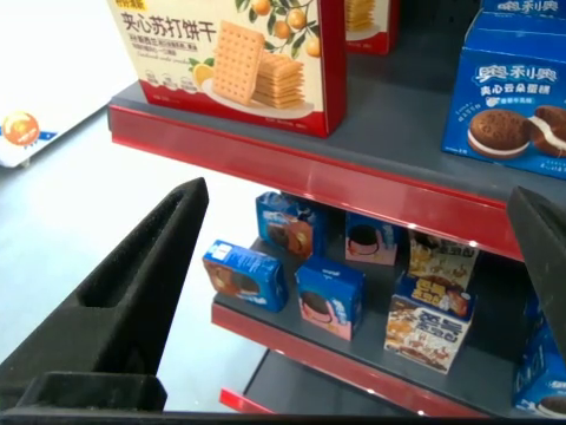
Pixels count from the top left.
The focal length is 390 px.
Question: Does the red cracker box at (369, 30) need moving right or left to be centred horizontally in the frame?
Answer: Left.

Question: Quick one: is the red cracker box at (369, 30) farther from the lens than the blue box at (247, 275), or closer?
Answer: Closer.

Question: Given the blue box at (247, 275), is the red cracker box at (369, 30) left or right of it in the image?
Answer: Right.

Question: Does the blue box at (247, 275) need to move down or up in the image so that it reaches the red cracker box at (369, 30)?
Answer: Up.

